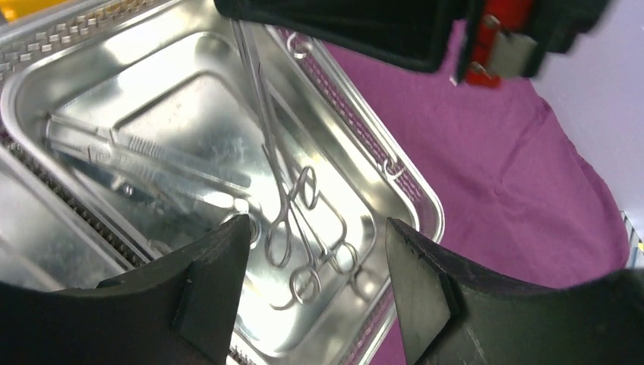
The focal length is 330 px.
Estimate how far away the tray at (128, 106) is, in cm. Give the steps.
Physical size ≈ 17.1 cm
Edge pixels: (126, 257), (326, 52)
Size in pixels = √((326 - 126)² + (257 - 52)²) = 286 px
Distance = focal length × physical size / size in pixels = 330 × 17.1 / 286 = 19.7 cm
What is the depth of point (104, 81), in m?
0.21
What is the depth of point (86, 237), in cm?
15.4
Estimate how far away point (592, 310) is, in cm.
4.0
